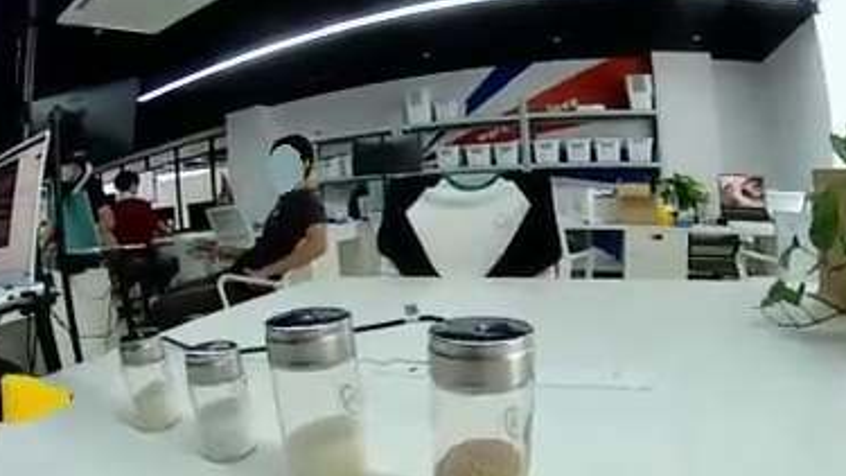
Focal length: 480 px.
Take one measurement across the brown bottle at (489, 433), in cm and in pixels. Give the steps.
Actual span ≈ 5.2 cm
Edges: (432, 433), (531, 433)
Span in pixels = 531 − 432 = 99 px
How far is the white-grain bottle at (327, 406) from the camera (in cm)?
30.0
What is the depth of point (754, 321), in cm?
58.4
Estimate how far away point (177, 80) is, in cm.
431.5
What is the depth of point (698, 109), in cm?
393.4
